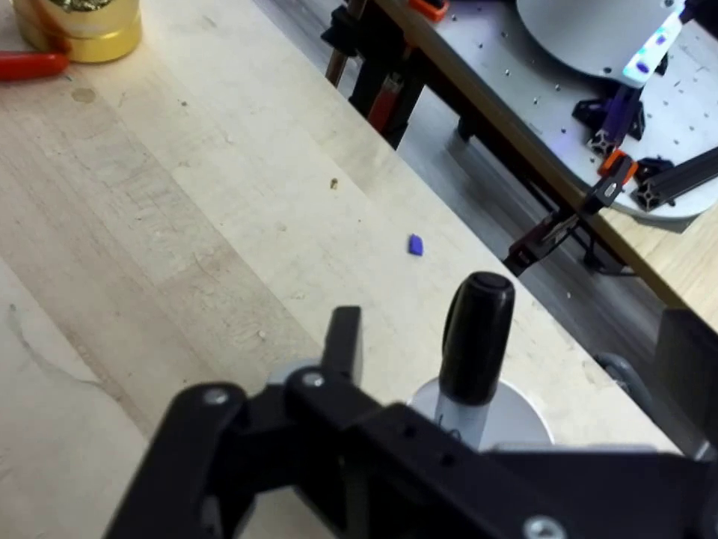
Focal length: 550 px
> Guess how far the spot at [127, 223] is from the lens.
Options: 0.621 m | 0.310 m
0.310 m
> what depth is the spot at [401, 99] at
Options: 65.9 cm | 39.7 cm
65.9 cm
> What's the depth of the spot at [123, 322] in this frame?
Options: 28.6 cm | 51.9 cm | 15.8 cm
28.6 cm
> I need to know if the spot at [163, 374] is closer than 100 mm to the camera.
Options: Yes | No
No
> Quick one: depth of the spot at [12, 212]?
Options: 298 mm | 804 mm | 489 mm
298 mm
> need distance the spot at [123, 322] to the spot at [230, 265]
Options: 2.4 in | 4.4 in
2.4 in
